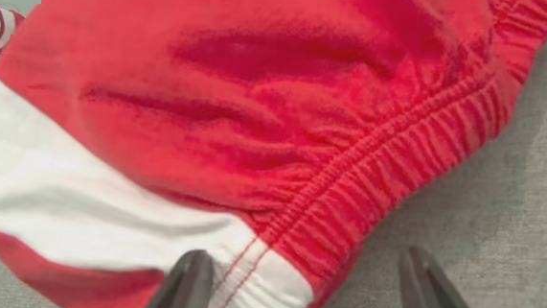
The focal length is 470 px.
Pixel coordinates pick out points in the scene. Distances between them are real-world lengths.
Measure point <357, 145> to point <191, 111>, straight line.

37 millimetres

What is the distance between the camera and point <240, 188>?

101 millimetres

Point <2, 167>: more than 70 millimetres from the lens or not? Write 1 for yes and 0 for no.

1

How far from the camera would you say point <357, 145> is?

103 millimetres

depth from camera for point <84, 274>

115 millimetres

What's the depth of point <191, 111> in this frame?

107 millimetres

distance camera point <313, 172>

102 millimetres

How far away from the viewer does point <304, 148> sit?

104 millimetres

